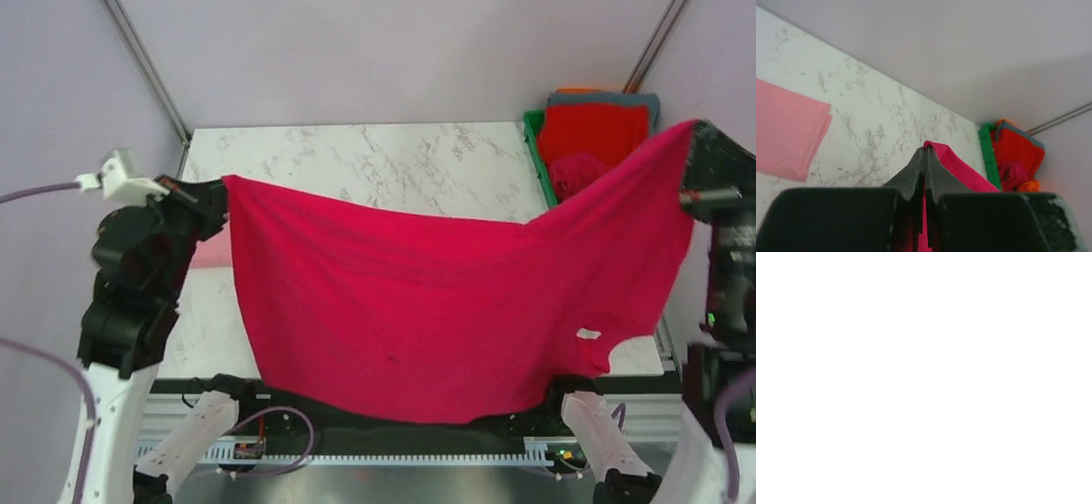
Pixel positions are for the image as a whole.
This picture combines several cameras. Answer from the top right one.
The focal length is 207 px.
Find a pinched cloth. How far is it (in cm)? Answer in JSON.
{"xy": [958, 165], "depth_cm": 15.8}
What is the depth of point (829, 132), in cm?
53.8
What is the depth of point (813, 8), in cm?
57.7
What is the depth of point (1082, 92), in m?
0.814
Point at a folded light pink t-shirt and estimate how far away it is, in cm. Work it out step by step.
Pixel: (785, 129)
Edge pixels: (767, 174), (796, 93)
Apparent size = √((796 − 767)² + (174 − 93)²) = 86 px
Actual size ≈ 20.2 cm
Depth = focal length × actual size ÷ apparent size = 207 × 20.2 ÷ 86 = 48.6 cm
